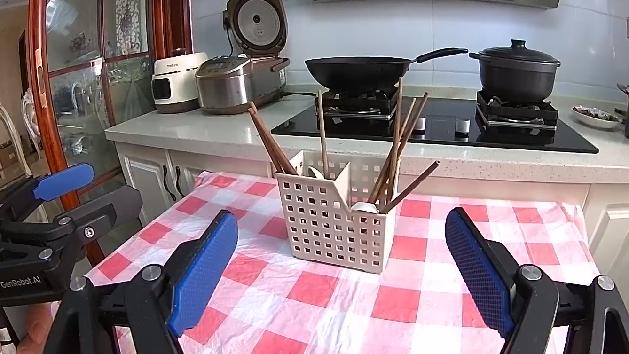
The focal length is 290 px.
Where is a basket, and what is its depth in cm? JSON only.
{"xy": [325, 232], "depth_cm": 37.5}
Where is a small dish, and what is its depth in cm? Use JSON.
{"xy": [584, 115], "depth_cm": 64.9}
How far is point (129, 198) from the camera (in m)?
0.121
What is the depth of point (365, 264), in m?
0.374
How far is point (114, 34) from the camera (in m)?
0.975
